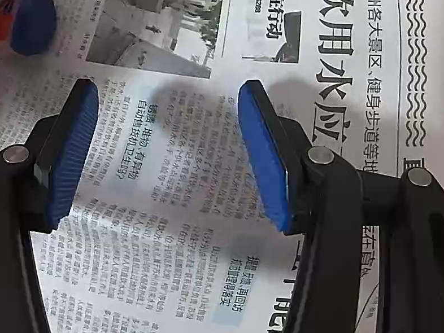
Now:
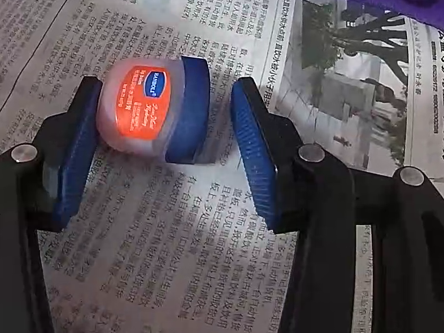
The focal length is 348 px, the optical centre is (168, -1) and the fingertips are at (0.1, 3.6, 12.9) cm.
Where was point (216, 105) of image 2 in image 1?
[63, 17]
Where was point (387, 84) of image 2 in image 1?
out of view
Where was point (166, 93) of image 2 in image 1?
[13, 14]
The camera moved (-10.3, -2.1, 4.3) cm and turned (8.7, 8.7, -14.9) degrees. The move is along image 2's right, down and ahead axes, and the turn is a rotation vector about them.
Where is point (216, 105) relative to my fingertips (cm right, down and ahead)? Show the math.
In image 1: (63, 17)
Lens distortion: small
With the camera's turn undone = (63, 17) rotated by (-8.7, -8.7, 14.9) degrees = (-8, 36)
Disparity in x = -8 - 216 = -224 px
Pixels from centre = -8 - 168 = -176 px
Depth = (focal length × move right - pixels from centre × move ahead) / disparity = (348 × (-10.3) - (-176) × 4.3) / (-224) = (-3584.4 - (-756.8)) / (-224) = -2827.6 / (-224) = 12.6 cm
Right of the camera ≈ 1.8 cm
Down from the camera ≈ 4.0 cm
Offset = (right, down, depth) - fingertips = (1.8, 4.0, 12.6) - (0.1, 3.6, 12.9) = (1.7, 0.4, -0.3) cm
Between the fingers? yes
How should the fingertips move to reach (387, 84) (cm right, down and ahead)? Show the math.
In image 1: out of view, so can't triangulate
Depth by eye ≈ 12.4 cm
Right of the camera ≈ 9.4 cm
Down from the camera ≈ 3.7 cm
Offset = (right, down, depth) - fingertips = (9.4, 3.7, 12.4) - (0.1, 3.6, 12.9) = (9.3, 0.1, -0.5) cm
Between the fingers? no
